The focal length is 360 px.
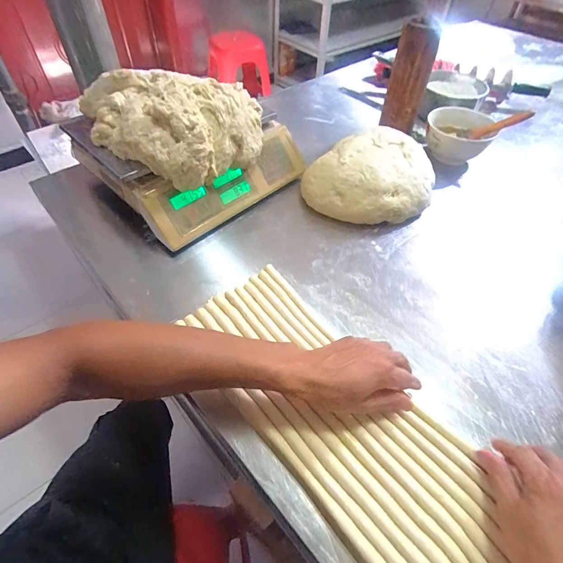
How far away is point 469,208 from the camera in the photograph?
2.407 ft

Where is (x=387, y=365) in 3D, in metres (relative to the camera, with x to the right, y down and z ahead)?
(0.117, 0.092, 0.396)

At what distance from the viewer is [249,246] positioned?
63.2cm

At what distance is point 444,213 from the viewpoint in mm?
710

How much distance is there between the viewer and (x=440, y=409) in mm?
453

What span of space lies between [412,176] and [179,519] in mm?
750

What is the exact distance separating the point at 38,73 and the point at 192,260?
233.0 centimetres

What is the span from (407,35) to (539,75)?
804mm

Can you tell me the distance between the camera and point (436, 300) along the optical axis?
22.51 inches

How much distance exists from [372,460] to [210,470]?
0.850 metres

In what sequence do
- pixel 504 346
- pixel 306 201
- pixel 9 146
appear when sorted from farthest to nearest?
pixel 9 146 → pixel 306 201 → pixel 504 346

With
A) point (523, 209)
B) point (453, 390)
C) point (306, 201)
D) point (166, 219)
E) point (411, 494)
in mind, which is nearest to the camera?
point (411, 494)

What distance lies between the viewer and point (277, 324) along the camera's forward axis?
1.748ft

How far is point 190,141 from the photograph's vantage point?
1.824 feet

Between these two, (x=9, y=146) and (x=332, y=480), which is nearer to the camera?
(x=332, y=480)

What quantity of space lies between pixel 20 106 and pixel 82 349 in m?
1.243

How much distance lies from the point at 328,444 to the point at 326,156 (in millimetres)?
512

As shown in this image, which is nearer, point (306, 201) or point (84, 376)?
point (84, 376)

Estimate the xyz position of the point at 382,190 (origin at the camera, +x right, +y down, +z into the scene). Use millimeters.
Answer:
(182, -164, 647)

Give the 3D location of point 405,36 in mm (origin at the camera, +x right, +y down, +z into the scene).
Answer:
(249, -494, 727)

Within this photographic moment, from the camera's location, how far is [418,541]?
361 mm

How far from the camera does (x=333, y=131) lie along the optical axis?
0.912 m

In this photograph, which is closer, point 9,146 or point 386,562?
point 386,562
